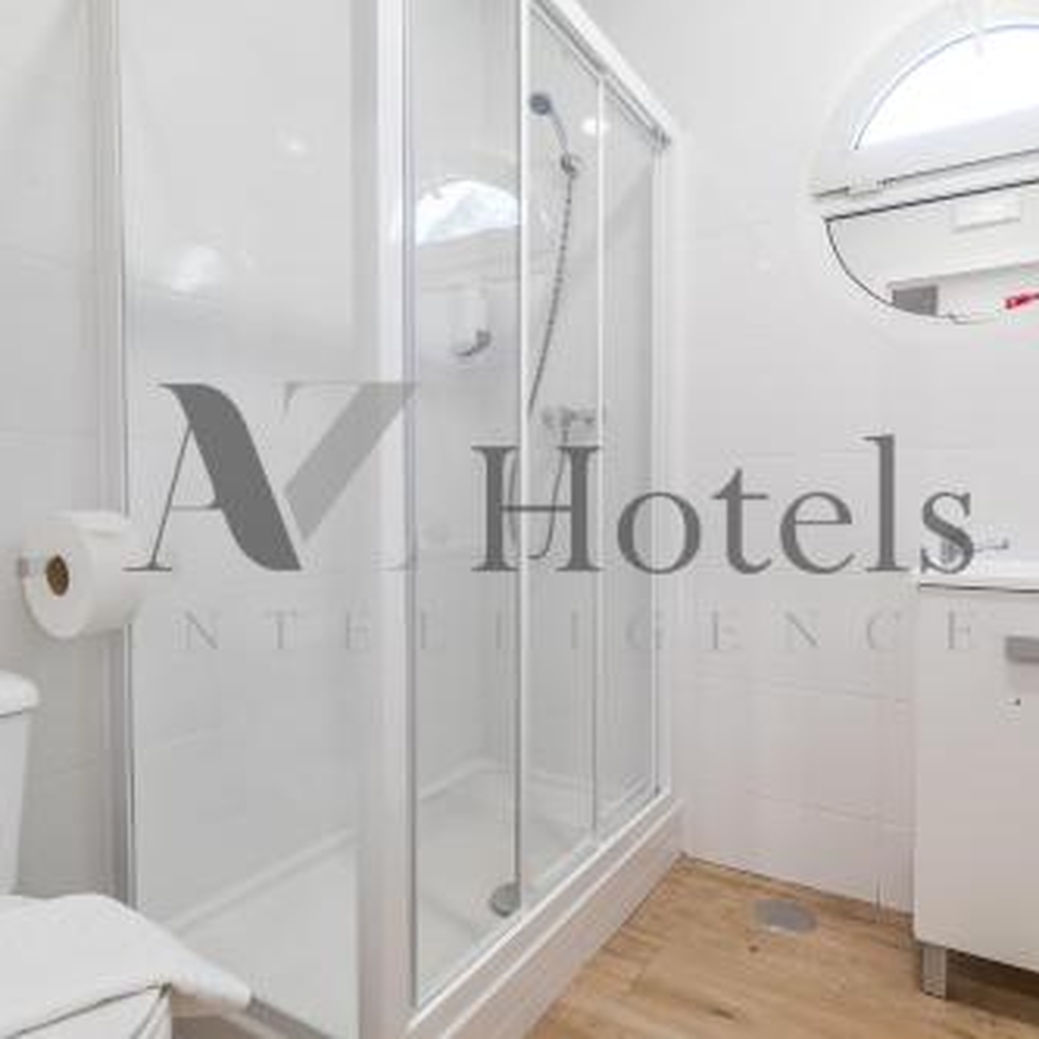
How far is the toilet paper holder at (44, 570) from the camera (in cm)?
106.2
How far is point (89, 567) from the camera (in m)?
1.05
